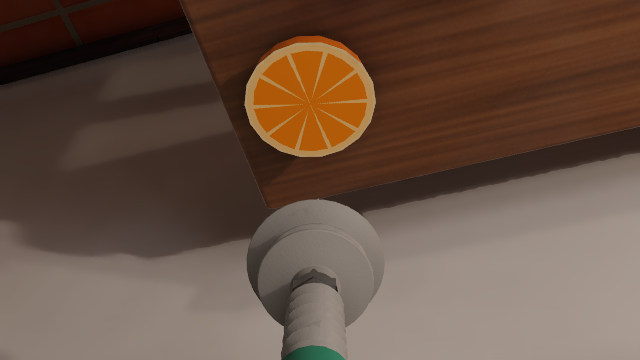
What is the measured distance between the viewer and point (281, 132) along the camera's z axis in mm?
328

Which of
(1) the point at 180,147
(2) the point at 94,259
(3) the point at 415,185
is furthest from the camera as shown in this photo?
(1) the point at 180,147

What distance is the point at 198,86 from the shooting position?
0.854 metres

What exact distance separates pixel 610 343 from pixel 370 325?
0.530 ft

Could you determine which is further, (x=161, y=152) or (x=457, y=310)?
(x=161, y=152)

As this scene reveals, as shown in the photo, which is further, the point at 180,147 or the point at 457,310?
the point at 180,147

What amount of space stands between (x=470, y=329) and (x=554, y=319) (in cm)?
5.7

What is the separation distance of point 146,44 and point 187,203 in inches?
20.98

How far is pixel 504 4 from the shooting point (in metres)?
0.323

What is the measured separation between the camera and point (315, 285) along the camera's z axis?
158mm

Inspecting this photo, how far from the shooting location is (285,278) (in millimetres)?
172

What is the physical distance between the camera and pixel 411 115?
0.364 metres

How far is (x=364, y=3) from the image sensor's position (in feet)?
1.050

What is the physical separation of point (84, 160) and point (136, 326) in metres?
0.343

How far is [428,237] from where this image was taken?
49.0 cm

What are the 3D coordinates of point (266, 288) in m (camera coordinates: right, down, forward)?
(-0.016, 0.033, 0.175)

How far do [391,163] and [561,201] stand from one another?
0.183 meters

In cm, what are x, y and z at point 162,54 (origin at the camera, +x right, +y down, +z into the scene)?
(-27.1, -21.6, 99.6)

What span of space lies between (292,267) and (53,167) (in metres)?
0.696

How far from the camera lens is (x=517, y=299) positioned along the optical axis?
41.8 centimetres

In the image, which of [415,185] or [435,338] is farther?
[415,185]

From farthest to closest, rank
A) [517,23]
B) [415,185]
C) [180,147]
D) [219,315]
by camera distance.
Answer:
[180,147]
[415,185]
[219,315]
[517,23]

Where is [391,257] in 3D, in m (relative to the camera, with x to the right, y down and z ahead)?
(0.060, 0.065, 0.483)
